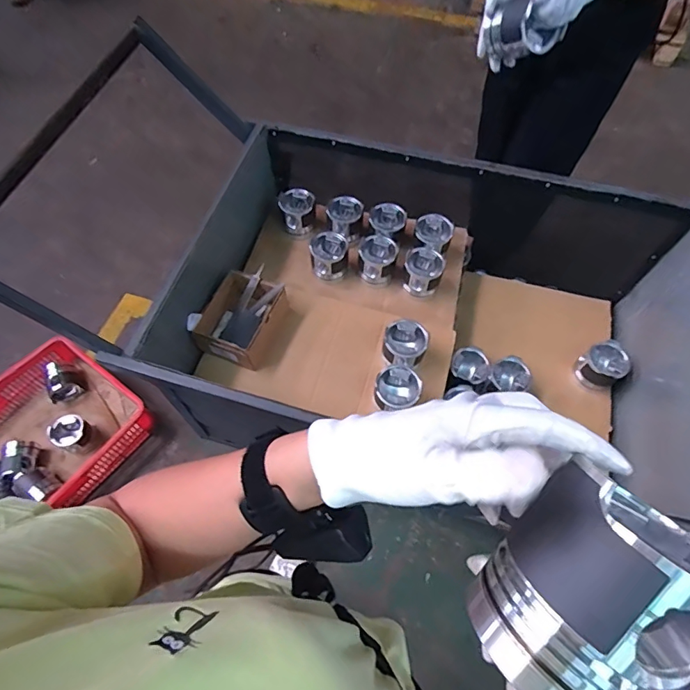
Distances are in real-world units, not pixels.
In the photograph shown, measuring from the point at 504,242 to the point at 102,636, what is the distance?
5.234 feet

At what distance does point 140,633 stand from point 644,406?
1192 mm

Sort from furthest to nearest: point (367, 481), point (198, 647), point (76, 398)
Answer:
point (76, 398)
point (367, 481)
point (198, 647)

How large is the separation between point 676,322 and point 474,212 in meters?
0.769

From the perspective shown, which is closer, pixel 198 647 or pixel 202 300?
pixel 198 647

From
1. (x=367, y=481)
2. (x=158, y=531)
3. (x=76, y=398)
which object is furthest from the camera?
(x=76, y=398)

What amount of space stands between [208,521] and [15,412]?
1497 millimetres

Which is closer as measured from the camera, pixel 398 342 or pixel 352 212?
pixel 398 342

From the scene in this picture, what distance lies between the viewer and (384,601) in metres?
1.241

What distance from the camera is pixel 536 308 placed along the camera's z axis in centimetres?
138.6

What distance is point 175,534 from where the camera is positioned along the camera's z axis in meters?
0.310

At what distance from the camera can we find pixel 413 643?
1176 millimetres

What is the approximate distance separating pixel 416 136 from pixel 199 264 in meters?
1.490

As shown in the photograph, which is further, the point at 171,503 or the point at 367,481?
the point at 171,503

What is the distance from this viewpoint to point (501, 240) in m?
1.580

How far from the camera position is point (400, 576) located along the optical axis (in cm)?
126.2

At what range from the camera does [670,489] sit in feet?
2.845

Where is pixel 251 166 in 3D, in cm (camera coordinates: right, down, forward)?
(-23.7, -45.0, 113.9)

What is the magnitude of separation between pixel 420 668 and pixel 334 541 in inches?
44.06

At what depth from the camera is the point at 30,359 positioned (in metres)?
1.415

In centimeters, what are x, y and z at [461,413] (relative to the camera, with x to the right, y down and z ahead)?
(6.3, 3.7, 25.0)

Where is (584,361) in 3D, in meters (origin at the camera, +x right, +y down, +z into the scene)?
(0.599, 0.039, 1.167)

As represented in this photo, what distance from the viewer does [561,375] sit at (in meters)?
1.254
